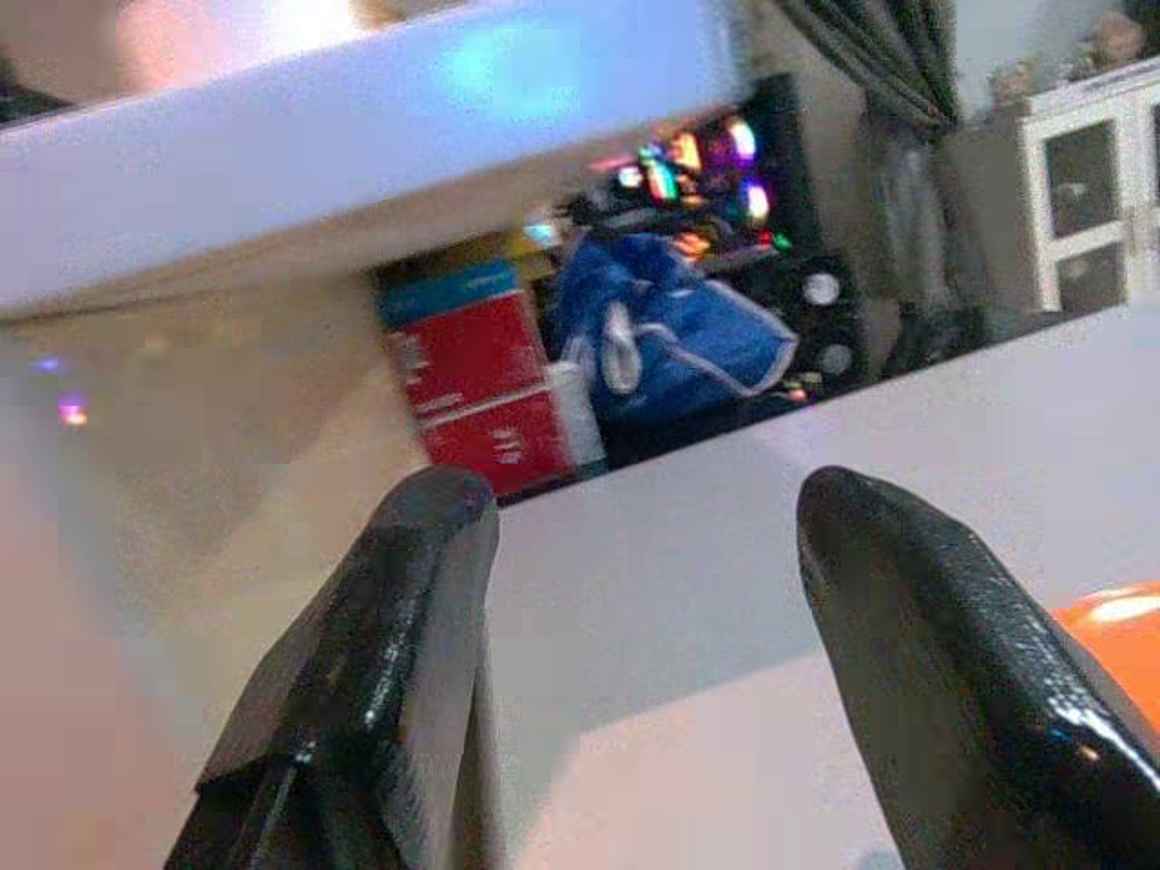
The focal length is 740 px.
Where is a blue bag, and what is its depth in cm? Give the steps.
Location: (671, 345)
Edges: (561, 279), (735, 400)
Apparent size = √((735 − 561)² + (400 − 279)²) = 212 px
Actual size ≈ 25.6 cm
Depth = focal length × actual size ÷ apparent size = 740 × 25.6 ÷ 212 = 89.4 cm
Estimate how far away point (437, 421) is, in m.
0.789
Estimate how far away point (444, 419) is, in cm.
79.0
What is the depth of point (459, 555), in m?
0.079
